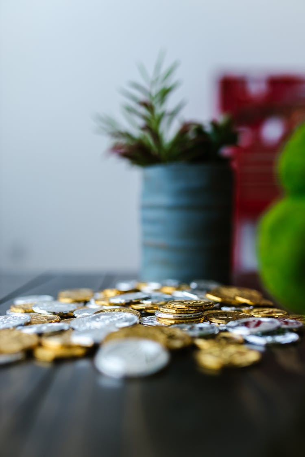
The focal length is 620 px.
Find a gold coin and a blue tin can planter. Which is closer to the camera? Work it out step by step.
Gold coin: at (138, 334), depth ≈ 30.4 cm
Blue tin can planter: at (186, 222), depth ≈ 51.7 cm
Depths: 30.4 < 51.7
Answer: gold coin
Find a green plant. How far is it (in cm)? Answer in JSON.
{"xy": [161, 125], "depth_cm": 54.1}
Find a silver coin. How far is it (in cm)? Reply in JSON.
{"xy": [131, 358], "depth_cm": 28.2}
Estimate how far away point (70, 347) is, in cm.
30.2
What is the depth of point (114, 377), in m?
0.279
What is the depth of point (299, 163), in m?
0.298
